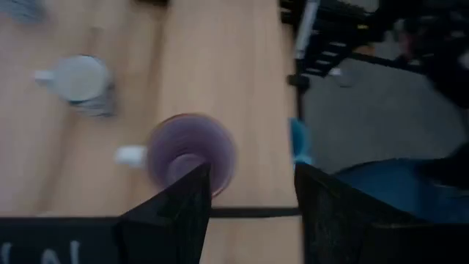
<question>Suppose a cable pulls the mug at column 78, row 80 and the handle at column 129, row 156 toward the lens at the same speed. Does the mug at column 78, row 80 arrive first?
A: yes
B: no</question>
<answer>B: no</answer>
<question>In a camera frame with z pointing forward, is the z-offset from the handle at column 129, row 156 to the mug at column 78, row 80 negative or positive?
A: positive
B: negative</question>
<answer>A: positive</answer>
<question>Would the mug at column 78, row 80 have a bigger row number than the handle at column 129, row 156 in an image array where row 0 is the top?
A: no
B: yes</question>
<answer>A: no</answer>
